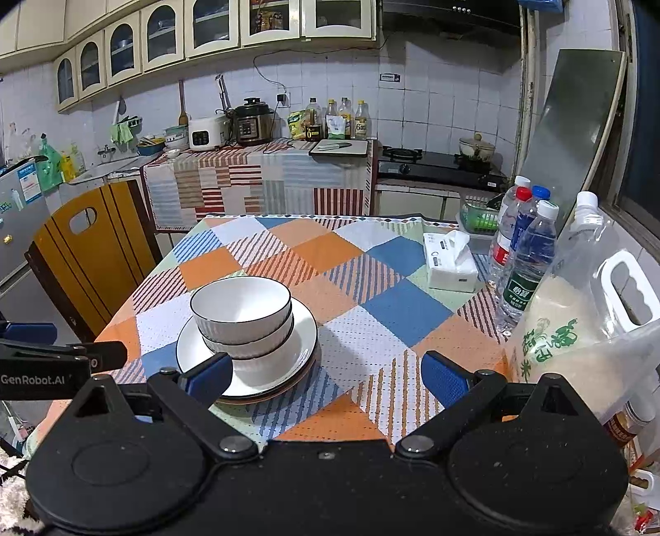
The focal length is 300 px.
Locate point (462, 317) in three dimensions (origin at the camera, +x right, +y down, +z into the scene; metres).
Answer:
(0.238, 0.054, 0.497)

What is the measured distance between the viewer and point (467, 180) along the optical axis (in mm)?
1399

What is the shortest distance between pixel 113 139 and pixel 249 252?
2.035 m

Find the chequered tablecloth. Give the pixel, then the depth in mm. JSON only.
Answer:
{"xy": [371, 288], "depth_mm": 573}

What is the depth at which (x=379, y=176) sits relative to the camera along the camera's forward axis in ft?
4.856

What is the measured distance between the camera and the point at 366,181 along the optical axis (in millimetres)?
1450

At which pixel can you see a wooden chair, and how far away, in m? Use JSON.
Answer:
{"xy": [87, 251], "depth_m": 0.630}

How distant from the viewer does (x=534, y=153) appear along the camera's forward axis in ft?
2.958

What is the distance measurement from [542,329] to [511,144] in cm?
163.7

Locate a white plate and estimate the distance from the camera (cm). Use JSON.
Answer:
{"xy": [304, 329], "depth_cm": 42.8}

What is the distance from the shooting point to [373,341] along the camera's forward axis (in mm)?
468

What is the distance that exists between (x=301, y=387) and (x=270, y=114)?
5.565 ft

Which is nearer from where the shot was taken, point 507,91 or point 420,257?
point 420,257

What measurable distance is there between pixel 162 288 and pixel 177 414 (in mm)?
618

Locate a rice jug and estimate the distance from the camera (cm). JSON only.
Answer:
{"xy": [576, 329], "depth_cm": 25.5}

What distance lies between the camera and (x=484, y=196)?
1.383m

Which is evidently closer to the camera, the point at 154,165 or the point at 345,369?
the point at 345,369

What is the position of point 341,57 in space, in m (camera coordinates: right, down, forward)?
(0.091, -1.330, 1.425)

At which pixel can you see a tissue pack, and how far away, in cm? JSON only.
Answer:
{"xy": [451, 262], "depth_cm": 53.4}

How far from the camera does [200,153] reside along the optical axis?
1.580 meters

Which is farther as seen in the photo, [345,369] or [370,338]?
[370,338]

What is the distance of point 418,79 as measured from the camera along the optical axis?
143.9cm
